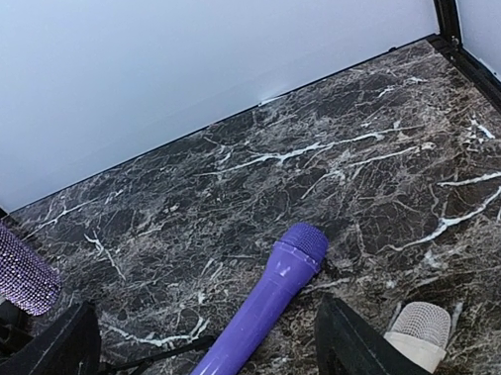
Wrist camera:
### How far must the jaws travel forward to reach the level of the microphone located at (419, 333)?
About 3.9 centimetres along the axis.

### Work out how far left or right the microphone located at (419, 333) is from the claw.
From here, 14.1 centimetres right.

